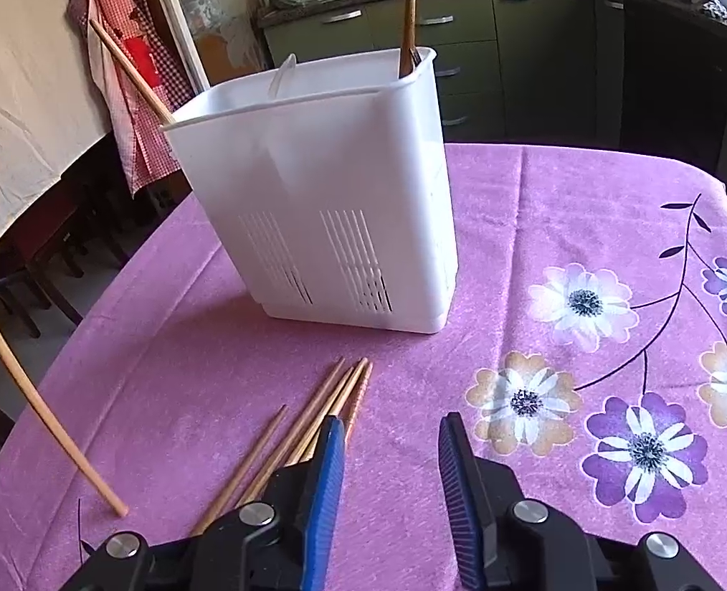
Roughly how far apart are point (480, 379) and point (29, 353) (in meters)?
2.17

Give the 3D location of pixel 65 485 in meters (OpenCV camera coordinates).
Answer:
(-0.221, 0.134, 0.247)

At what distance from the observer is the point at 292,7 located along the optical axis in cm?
146.2

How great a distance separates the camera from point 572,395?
8.49 inches

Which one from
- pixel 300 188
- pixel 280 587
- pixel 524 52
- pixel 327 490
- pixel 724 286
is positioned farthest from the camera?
pixel 524 52

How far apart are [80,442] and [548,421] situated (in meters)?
0.32

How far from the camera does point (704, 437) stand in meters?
0.17

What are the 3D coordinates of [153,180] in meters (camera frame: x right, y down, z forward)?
(-0.628, -0.349, 1.184)

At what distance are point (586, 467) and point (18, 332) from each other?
99.46 inches

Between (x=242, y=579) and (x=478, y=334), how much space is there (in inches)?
8.69

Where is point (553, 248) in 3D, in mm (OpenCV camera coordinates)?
(137, -36, 299)

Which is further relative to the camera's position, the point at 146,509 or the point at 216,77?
the point at 216,77

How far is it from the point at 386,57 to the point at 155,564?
227mm

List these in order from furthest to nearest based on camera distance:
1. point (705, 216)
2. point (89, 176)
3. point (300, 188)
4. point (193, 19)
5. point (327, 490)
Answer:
point (89, 176)
point (193, 19)
point (705, 216)
point (300, 188)
point (327, 490)

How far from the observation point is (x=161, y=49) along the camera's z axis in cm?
101.7

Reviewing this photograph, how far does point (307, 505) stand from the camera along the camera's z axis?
83mm

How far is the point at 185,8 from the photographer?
40.28 inches

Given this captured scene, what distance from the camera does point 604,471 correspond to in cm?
18.0

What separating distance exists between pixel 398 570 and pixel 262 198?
0.646ft

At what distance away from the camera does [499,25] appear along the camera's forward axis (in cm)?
138.7

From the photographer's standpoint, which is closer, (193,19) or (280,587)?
(280,587)

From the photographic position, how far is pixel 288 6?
4.817 feet

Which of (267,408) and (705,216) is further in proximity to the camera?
(705,216)
